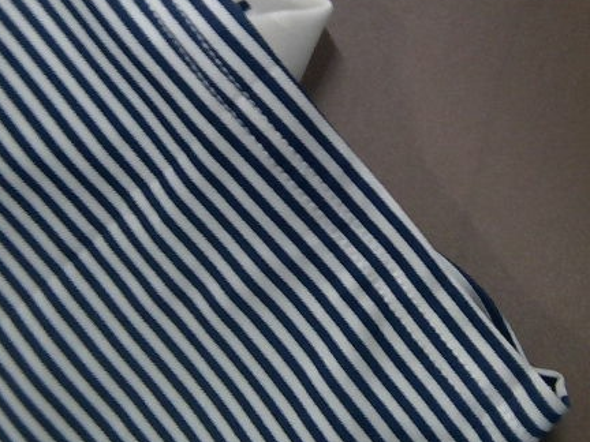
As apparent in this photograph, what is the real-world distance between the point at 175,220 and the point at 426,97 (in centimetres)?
8.4

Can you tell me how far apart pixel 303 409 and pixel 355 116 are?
3.49 inches

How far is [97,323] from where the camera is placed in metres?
0.188

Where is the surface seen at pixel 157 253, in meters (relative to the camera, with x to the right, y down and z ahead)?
(-0.041, 0.009, 0.188)

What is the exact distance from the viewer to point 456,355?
0.593 ft

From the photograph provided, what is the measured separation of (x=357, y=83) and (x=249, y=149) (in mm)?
39

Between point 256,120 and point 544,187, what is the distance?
0.089 meters

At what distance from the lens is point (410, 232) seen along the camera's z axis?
18.3 centimetres

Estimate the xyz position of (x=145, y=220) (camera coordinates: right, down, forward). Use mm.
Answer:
(-44, 0, 188)

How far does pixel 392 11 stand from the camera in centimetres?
19.1

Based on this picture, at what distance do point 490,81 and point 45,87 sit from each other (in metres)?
0.134

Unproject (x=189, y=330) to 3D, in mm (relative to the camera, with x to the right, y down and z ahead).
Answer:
(-31, 32, 188)

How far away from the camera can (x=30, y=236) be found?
191 mm

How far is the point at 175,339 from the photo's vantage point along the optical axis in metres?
0.188

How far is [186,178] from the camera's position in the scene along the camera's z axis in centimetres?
18.5

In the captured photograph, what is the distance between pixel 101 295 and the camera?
0.188 metres

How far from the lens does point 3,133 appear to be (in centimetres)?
18.7

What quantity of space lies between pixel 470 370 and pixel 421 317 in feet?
0.066
